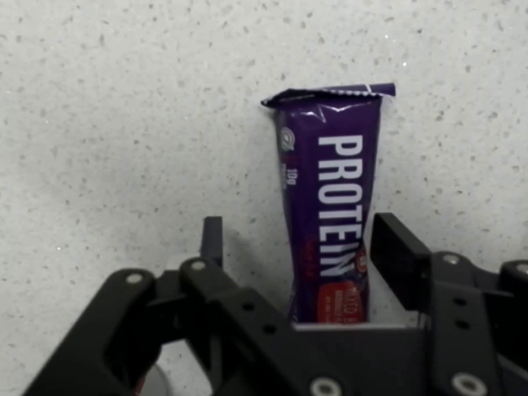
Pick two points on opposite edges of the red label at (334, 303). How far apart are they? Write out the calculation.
Physical span ≈ 1.8 cm
Endpoints: (317, 305), (360, 301)
Span in the image = √((360 - 317)² + (305 - 301)²) = 43 px
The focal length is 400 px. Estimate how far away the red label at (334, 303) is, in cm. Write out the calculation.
Distance = focal length · physical span / span in the image = 400 · 1.8 / 43 = 16.7 cm
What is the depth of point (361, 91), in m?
0.15
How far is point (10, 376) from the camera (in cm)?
22.8
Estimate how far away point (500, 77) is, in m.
0.16
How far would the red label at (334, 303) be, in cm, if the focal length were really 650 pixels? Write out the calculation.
Distance = focal length · physical span / span in the image = 650 · 1.8 / 43 = 27.2 cm
